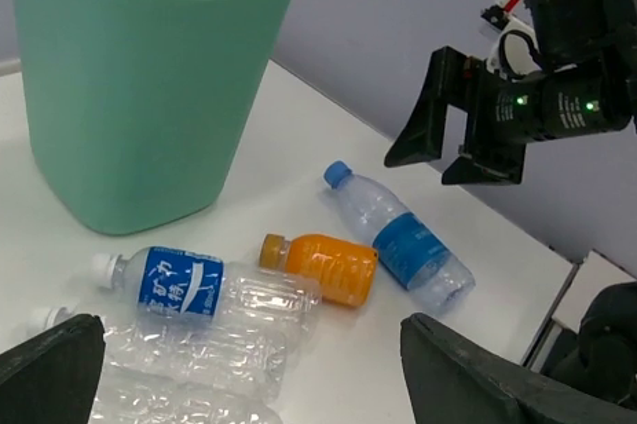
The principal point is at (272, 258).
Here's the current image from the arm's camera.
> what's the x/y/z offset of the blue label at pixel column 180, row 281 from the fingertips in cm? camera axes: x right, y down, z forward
(-7.3, 0.4, 31.5)
